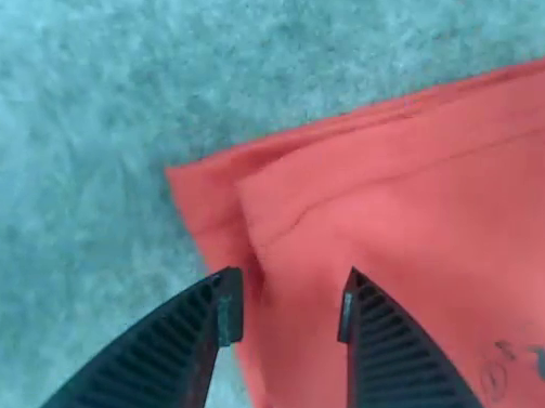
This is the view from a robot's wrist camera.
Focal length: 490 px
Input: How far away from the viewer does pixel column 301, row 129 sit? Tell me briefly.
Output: It's about 13.2 centimetres away.
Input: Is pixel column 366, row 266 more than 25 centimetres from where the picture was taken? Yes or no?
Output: No
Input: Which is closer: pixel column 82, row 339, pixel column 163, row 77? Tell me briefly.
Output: That would be pixel column 163, row 77.
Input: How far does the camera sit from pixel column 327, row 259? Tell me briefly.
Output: Maybe 13.5 centimetres.
